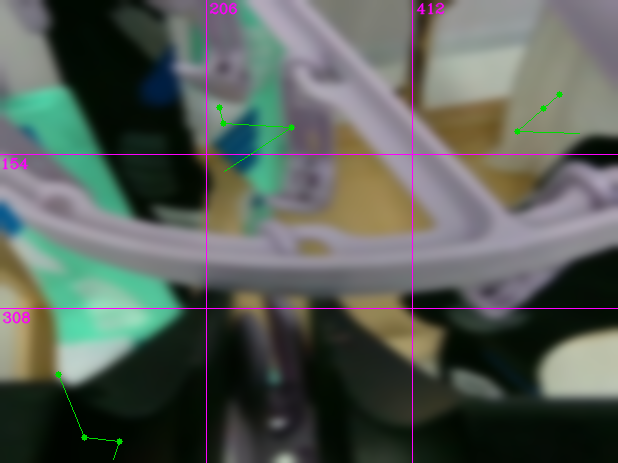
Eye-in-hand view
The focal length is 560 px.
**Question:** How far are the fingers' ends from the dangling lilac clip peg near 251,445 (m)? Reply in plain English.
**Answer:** That's about 0.040 meters.

